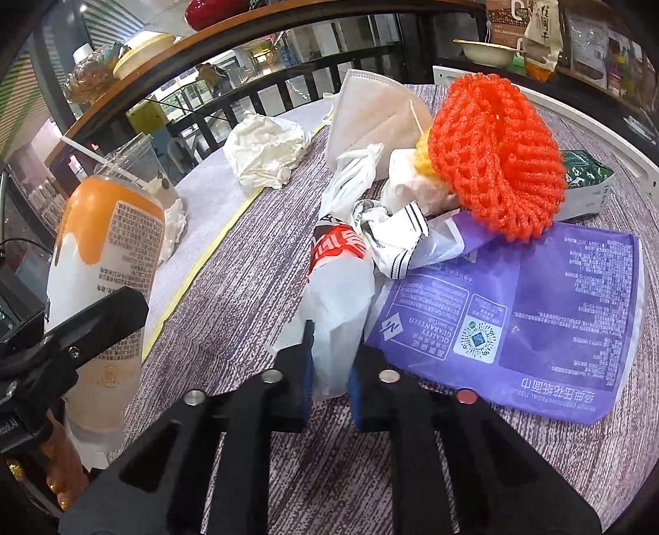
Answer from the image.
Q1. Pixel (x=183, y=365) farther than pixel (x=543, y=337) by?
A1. By about 6.7 centimeters.

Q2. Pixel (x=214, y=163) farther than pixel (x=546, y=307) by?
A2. By about 29.5 centimeters.

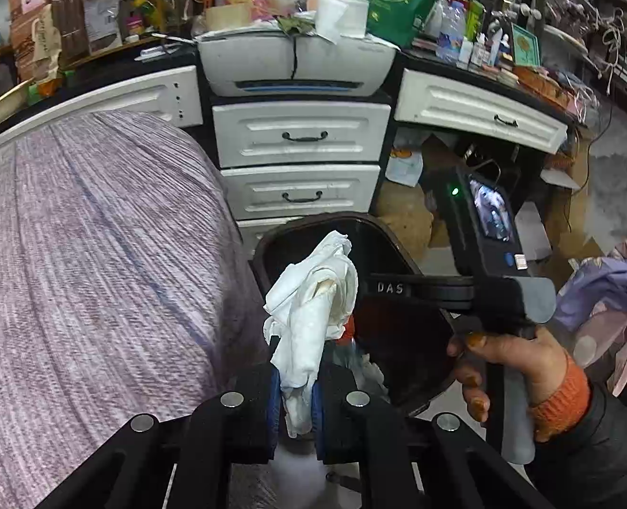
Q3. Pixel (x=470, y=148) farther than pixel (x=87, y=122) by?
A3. By about 79.1 centimeters.

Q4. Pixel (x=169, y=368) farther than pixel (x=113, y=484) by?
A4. By about 8.5 centimeters.

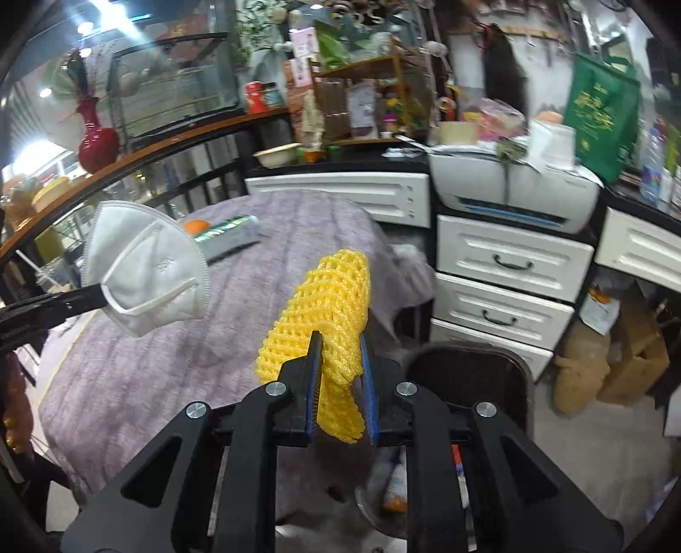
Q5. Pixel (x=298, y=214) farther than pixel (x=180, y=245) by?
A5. By about 34.1 centimeters.

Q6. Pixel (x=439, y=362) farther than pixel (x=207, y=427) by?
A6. By about 33.7 centimeters.

